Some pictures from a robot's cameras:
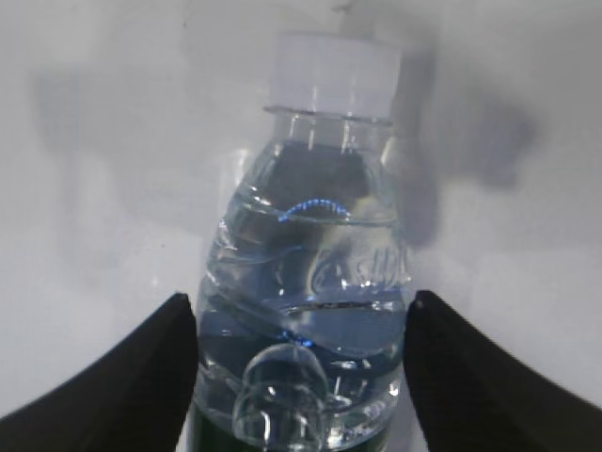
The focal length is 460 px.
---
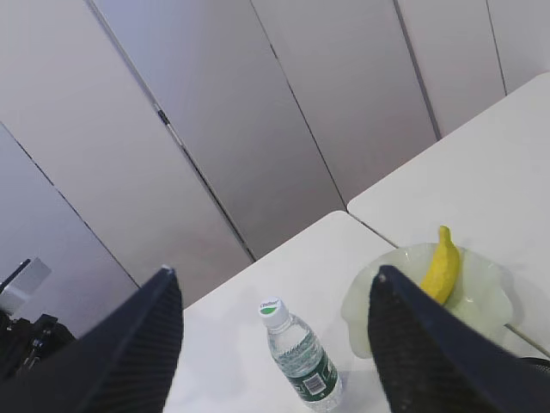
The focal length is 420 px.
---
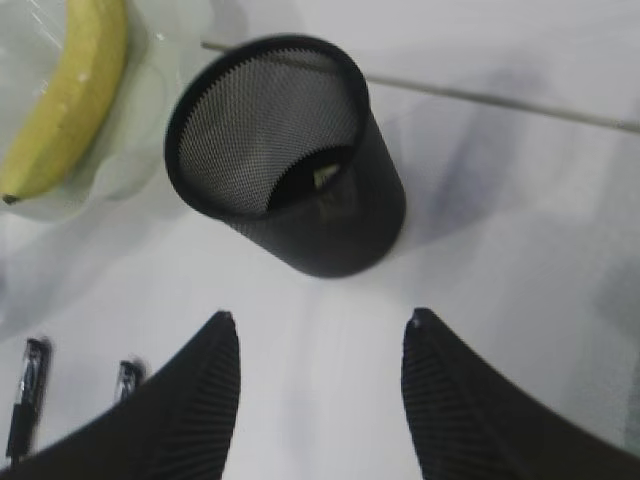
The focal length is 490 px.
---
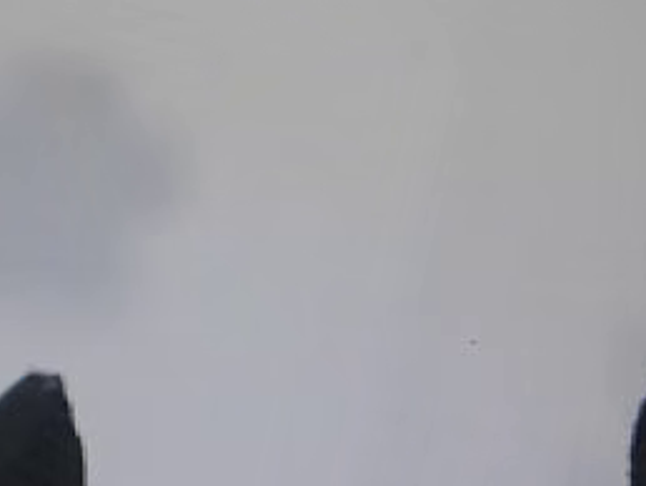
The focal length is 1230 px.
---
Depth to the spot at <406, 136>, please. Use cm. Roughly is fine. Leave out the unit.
41
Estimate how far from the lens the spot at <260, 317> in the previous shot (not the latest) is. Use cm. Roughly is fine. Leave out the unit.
27
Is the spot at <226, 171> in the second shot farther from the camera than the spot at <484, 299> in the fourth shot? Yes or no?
yes
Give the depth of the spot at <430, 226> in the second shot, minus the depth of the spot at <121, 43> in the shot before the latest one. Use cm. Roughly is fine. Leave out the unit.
41
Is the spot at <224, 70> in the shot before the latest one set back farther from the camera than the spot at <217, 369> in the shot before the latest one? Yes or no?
yes
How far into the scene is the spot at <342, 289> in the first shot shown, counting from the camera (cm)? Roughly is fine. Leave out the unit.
13
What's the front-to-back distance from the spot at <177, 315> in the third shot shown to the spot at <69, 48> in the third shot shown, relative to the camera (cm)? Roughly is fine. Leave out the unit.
6
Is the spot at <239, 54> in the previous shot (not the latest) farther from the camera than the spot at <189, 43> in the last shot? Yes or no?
no
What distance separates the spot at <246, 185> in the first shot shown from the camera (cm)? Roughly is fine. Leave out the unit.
15
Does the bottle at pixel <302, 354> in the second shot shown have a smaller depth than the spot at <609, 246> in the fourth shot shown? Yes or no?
no
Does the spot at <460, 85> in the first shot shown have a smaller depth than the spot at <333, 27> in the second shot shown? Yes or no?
yes
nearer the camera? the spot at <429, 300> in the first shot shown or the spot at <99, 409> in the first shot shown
spot at <99, 409> in the first shot shown
